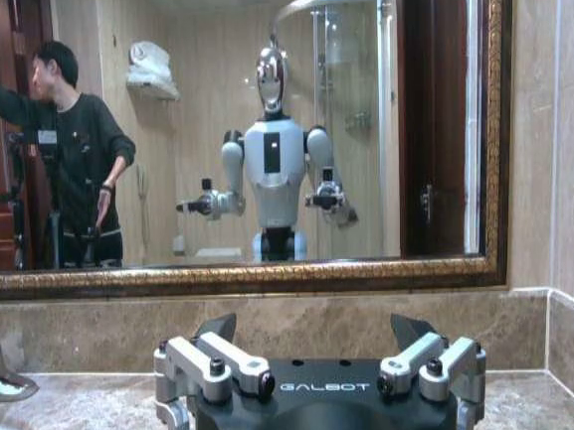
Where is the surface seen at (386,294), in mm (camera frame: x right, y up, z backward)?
(202, -122, -647)

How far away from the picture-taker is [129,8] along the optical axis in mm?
1455

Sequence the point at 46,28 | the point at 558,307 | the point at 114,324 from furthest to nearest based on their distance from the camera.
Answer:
the point at 46,28, the point at 114,324, the point at 558,307

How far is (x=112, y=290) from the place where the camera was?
2.328 ft

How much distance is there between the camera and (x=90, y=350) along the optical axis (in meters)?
0.730

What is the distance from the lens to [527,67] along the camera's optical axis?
0.545m

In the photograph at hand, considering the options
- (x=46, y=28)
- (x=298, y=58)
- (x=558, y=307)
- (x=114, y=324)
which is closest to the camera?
(x=558, y=307)

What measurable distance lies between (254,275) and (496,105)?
0.512 meters

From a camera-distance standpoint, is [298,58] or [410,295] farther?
[298,58]

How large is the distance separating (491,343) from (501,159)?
0.265m

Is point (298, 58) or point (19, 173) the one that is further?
point (298, 58)

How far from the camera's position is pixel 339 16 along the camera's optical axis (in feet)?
4.646

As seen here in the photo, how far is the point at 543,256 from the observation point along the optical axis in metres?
0.575

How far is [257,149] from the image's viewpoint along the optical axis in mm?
1027

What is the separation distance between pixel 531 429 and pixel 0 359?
980 mm

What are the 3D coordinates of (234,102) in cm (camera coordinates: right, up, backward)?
(-28.2, 45.0, -173.6)

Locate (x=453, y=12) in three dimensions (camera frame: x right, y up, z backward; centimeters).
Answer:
(41.6, 38.1, -79.1)

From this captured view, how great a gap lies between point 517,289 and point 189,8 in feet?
5.510

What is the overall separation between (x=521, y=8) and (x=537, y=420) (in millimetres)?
513

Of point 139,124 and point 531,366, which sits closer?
point 531,366

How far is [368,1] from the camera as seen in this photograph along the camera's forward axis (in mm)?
1337

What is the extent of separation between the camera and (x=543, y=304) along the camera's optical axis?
576 mm

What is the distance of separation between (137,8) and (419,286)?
1.524m
